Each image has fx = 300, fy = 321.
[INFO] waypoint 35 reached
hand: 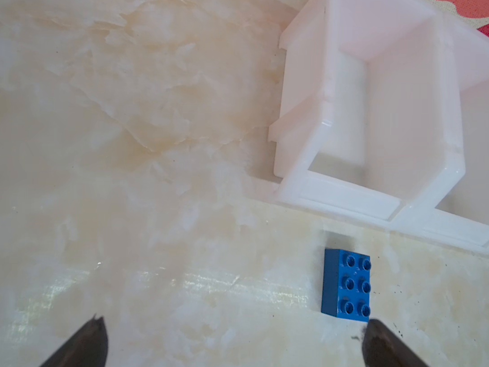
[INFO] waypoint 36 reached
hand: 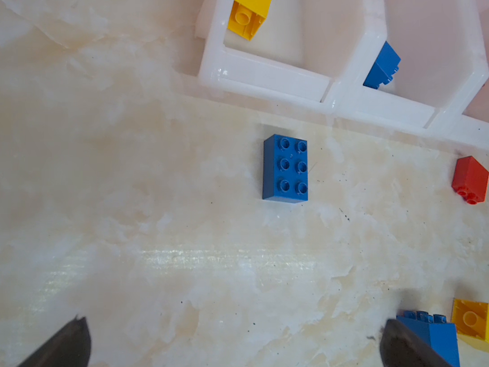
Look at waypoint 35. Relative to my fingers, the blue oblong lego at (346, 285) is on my right.
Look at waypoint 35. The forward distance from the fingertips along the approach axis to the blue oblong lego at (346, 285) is 108 millimetres.
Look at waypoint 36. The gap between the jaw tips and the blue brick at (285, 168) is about 157 millimetres.
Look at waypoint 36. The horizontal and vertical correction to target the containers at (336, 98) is 87 millimetres right and 19 millimetres up.
